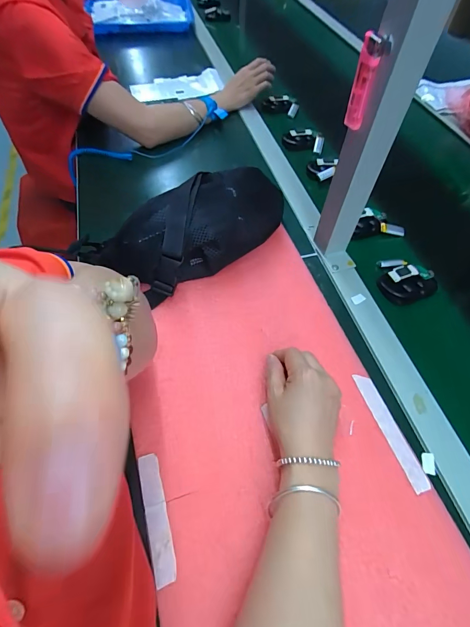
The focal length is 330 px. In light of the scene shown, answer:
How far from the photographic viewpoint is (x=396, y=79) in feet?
1.044

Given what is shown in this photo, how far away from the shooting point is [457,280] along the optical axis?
0.742 metres

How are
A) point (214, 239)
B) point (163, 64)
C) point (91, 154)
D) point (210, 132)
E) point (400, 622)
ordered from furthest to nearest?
1. point (163, 64)
2. point (210, 132)
3. point (91, 154)
4. point (214, 239)
5. point (400, 622)

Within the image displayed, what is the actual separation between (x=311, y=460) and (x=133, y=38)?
1.115 metres

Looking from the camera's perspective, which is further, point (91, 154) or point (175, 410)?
point (91, 154)

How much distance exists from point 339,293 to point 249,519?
0.988ft

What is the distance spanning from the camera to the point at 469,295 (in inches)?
28.70

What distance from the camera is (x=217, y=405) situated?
14.62 inches

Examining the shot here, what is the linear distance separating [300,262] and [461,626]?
39.9 cm

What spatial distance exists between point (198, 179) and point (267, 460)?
0.353 meters

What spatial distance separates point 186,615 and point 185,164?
25.81 inches

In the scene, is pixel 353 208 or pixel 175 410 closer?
pixel 175 410

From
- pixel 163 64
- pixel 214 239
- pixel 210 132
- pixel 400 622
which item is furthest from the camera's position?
pixel 163 64

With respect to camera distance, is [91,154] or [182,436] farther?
[91,154]

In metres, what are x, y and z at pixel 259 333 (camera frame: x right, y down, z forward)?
(0.030, 0.025, 0.423)

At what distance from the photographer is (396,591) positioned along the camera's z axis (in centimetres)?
28.4

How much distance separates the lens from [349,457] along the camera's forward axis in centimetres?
34.3

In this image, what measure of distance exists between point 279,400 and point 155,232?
0.256 meters

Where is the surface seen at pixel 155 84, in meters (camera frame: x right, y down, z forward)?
(-0.187, -0.538, 0.770)

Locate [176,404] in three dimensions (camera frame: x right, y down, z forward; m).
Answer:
(-0.064, 0.099, 0.369)

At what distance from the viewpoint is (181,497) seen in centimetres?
32.3

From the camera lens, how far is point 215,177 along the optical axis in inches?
18.25

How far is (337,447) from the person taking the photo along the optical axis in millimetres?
349
